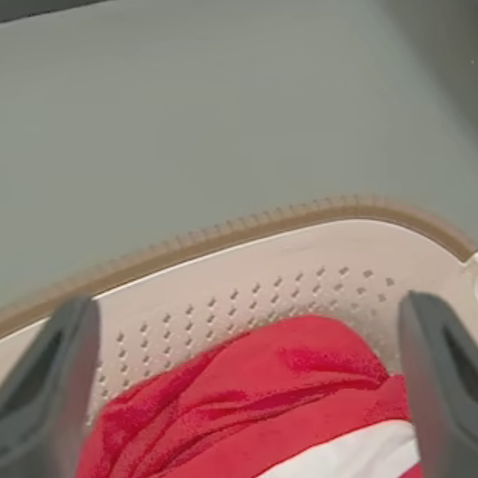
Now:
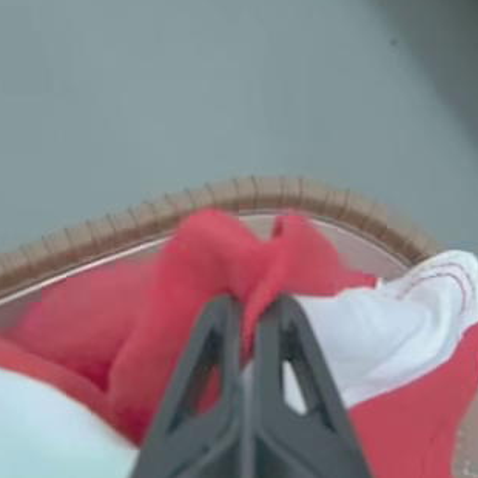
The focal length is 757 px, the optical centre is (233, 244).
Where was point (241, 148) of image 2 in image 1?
[342, 201]
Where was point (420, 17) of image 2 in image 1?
out of view
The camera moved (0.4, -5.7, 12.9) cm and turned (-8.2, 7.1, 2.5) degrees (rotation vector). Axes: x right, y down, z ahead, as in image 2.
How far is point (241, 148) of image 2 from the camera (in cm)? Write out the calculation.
Same point in image 1: (342, 201)
Lens distortion: small
Corrected for the turn = (342, 201) rotated by (8.2, -7.1, -2.5) degrees = (244, 89)
Disparity in y = 89 − 148 = -59 px
Pixels from centre = 89 − 244 = -155 px
Depth = (focal length × move down − pixels from centre × move ahead) / disparity = (757 × (-5.7) − (-155) × 12.9) / (-59) = (-4314.9 − (-1999.5)) / (-59) = -2315.4 / (-59) = 39.2 cm
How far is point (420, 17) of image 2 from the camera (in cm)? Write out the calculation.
Same point in image 1: out of view, so can't triangulate
Estimated depth ≈ 46.4 cm
